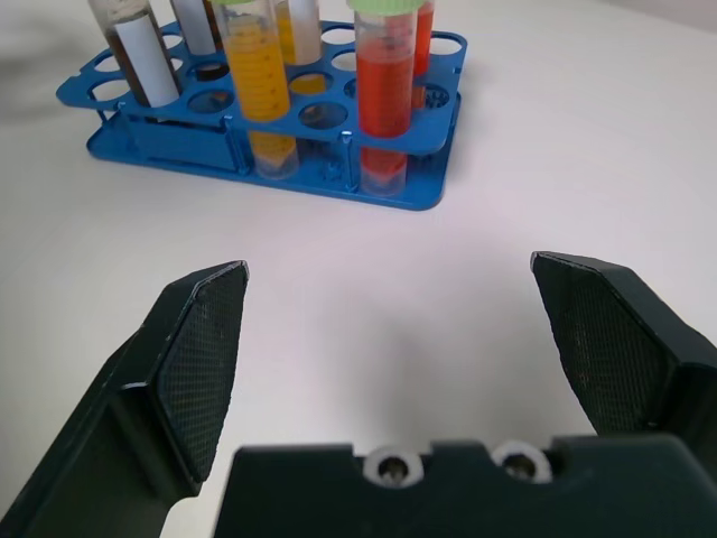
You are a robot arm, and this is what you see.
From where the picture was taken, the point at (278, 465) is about 0.05m away.
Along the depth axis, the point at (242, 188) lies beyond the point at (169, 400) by 0.21m.
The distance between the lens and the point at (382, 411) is 0.18m.
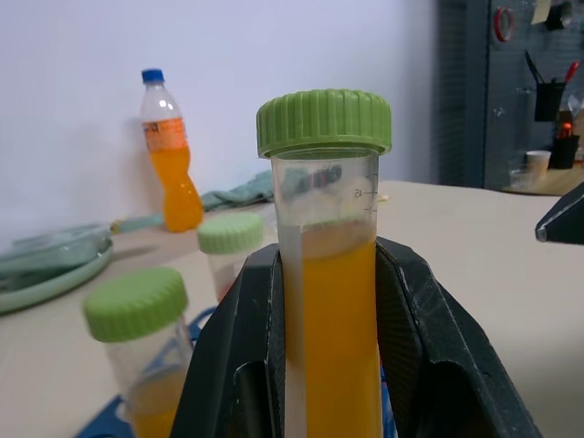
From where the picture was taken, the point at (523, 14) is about 1.03m away.
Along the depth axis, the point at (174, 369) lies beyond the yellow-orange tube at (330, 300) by 0.06m.
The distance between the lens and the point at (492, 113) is 1.04m.
